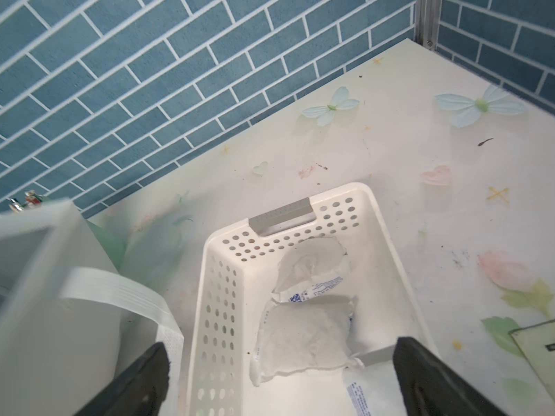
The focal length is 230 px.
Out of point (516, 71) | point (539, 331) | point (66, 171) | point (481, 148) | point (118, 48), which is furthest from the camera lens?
point (66, 171)

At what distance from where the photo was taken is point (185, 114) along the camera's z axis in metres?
0.555

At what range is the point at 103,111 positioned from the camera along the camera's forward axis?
1.712 feet

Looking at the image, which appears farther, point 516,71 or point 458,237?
point 516,71

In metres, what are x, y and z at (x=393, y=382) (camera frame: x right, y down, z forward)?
(0.111, 0.155, 0.218)

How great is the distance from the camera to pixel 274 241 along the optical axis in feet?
1.075

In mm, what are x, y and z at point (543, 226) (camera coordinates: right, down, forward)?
(279, 18, 244)

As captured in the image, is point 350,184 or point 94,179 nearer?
point 350,184

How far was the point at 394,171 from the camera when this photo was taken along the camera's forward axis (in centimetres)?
35.2

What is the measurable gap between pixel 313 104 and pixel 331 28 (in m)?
0.132

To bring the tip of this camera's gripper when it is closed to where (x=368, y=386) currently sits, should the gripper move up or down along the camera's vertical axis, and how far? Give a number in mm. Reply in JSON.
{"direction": "down", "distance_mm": 109}

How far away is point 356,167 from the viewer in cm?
38.5

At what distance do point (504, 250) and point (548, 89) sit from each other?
294mm

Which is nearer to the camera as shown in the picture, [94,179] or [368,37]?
[368,37]

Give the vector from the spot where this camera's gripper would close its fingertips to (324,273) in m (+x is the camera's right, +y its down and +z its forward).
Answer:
(0.054, 0.017, 0.172)

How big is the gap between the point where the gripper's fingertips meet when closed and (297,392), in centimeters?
20.6

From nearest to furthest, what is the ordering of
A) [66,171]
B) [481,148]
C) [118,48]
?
1. [481,148]
2. [118,48]
3. [66,171]

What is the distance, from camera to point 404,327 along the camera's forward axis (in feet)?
0.788

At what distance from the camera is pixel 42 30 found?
0.414 m

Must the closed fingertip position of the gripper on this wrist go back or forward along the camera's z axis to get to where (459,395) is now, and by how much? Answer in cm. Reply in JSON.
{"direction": "back", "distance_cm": 3.1}

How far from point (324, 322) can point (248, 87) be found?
47.9 cm

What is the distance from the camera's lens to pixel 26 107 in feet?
1.594

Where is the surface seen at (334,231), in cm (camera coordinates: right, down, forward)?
(7.7, 3.1, 31.8)

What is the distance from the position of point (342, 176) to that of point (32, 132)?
26.47 inches

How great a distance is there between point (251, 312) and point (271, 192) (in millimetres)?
198

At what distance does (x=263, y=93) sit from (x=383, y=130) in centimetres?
28.3

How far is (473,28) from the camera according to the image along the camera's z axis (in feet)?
1.453
